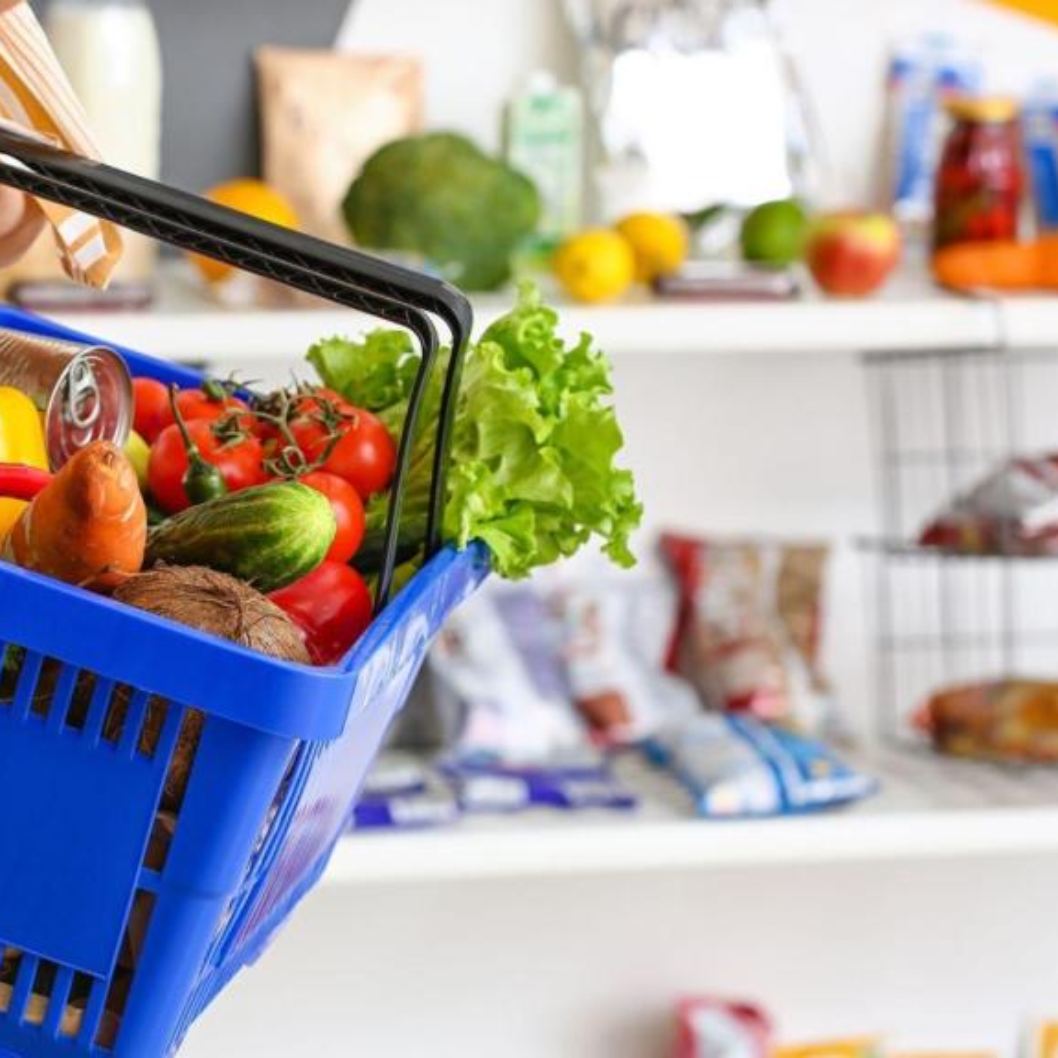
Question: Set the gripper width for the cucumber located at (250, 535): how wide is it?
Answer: 5 cm

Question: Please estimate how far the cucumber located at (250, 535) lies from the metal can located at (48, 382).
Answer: 22 cm

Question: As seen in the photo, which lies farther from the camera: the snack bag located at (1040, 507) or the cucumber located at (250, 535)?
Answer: the snack bag

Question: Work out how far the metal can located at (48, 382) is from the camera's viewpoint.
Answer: 165 cm

